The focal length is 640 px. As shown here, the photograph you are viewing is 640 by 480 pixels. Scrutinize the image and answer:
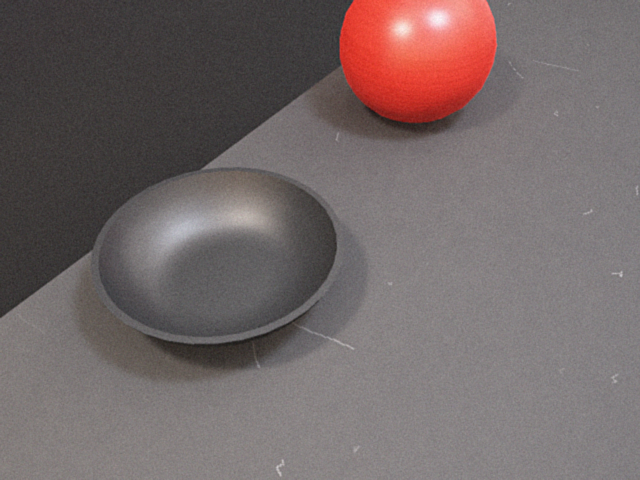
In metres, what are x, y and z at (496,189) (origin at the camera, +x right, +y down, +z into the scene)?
(0.089, -0.025, 0.325)

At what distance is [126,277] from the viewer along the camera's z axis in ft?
0.871

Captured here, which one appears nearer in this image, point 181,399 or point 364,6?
point 181,399

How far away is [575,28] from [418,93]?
0.644 feet

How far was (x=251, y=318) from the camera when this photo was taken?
260 millimetres

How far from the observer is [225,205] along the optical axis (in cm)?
29.9

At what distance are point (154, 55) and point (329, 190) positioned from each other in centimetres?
22.5

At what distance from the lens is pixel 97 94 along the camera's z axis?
44.6 cm

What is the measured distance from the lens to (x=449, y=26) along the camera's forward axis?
31.3cm

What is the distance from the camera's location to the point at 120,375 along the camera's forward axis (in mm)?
246

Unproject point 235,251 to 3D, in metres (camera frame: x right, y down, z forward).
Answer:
(-0.038, 0.005, 0.288)

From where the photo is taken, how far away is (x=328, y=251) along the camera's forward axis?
26.7 cm

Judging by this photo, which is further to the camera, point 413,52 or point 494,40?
point 494,40

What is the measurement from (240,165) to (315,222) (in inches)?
3.08

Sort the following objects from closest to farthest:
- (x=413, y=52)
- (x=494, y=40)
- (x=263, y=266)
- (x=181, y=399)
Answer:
(x=181, y=399)
(x=263, y=266)
(x=413, y=52)
(x=494, y=40)

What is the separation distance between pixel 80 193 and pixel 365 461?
33.1 cm

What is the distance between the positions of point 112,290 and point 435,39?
19.0cm

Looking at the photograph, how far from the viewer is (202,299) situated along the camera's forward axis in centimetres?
26.8

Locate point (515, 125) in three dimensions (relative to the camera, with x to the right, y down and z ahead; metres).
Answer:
(0.111, -0.065, 0.366)

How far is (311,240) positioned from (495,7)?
0.970ft

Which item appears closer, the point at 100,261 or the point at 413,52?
the point at 100,261

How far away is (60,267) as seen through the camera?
481 mm

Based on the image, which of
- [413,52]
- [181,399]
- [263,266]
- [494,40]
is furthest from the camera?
[494,40]
